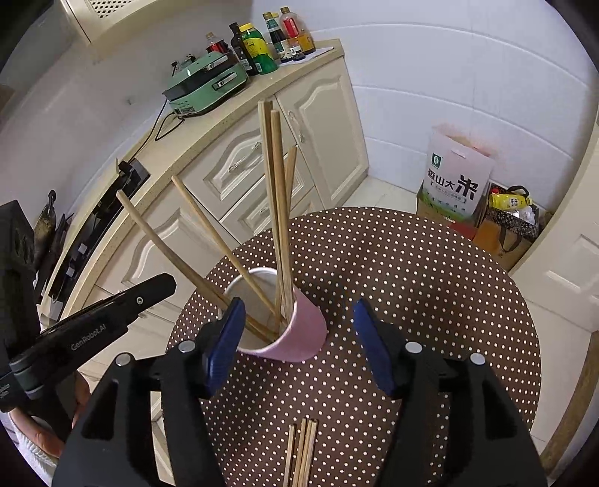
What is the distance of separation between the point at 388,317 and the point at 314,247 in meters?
0.14

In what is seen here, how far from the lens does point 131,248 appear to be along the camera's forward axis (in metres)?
0.51

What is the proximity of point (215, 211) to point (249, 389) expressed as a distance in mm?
551

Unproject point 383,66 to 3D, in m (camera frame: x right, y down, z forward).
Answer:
(0.317, -0.669, 0.639)

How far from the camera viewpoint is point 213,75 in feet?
1.80

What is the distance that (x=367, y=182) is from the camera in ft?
4.12

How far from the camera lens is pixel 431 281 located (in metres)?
0.25

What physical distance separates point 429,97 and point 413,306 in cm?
79.6

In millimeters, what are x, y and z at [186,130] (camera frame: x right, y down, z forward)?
(-369, -370, 624)

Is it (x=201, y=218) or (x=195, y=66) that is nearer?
(x=201, y=218)

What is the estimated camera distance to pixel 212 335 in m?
0.08

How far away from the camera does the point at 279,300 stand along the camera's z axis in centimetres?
20.6

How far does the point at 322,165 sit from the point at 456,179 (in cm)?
54.6

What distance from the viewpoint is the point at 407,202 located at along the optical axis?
1.11 m

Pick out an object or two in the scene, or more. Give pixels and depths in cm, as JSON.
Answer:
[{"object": "cup", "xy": [303, 333], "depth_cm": 19.5}]

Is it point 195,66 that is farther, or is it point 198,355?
point 195,66

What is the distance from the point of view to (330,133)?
88.0cm

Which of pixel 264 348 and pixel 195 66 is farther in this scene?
pixel 195 66
